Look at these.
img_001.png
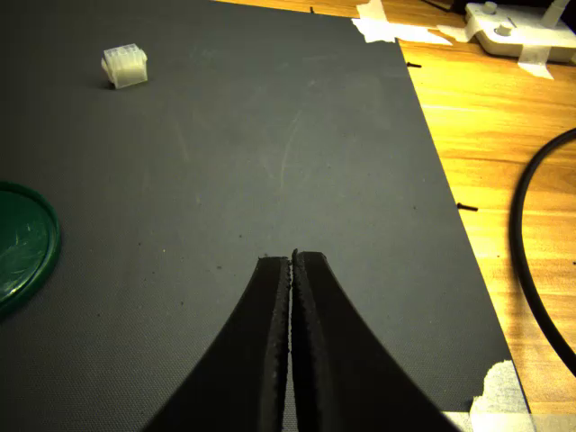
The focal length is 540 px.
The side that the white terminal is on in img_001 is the left.
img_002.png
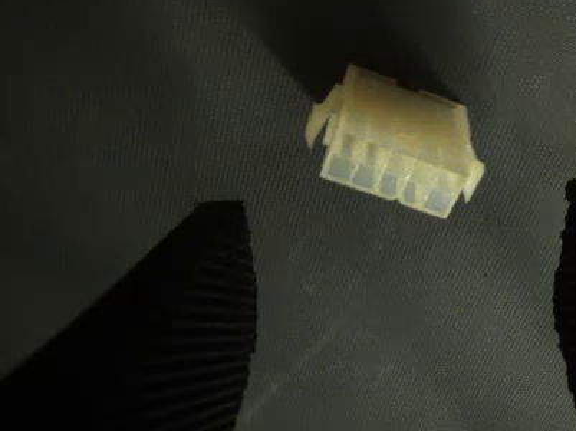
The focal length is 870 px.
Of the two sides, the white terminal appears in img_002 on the right.
